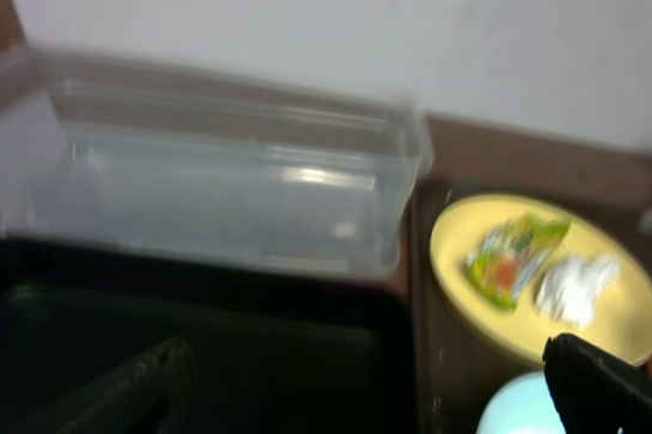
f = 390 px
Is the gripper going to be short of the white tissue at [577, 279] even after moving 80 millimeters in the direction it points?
Yes

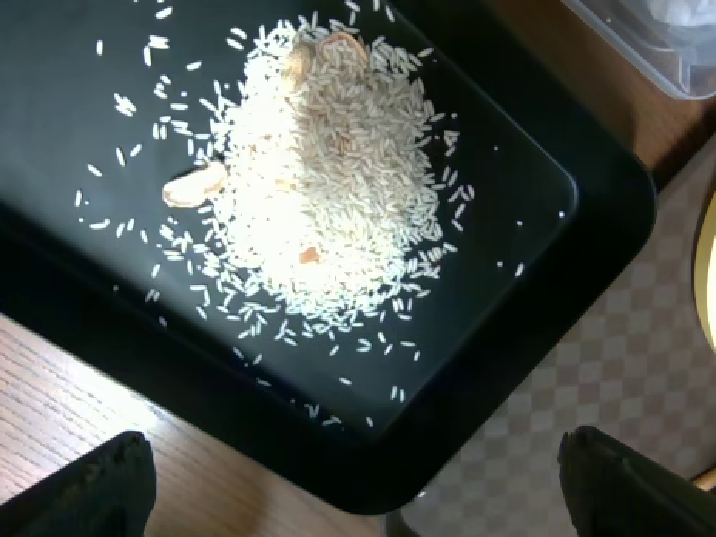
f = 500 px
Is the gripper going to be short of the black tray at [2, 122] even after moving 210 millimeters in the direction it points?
No

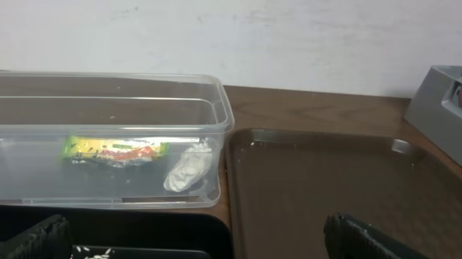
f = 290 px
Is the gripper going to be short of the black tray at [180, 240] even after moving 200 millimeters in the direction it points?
No

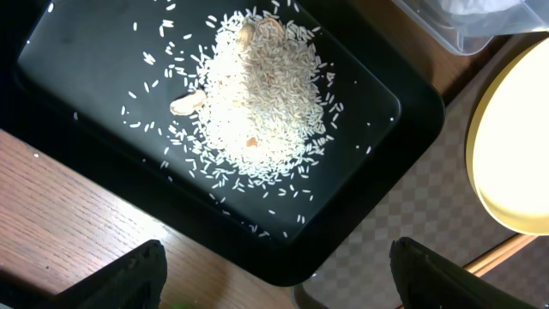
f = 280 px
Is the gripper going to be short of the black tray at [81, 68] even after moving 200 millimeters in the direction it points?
No

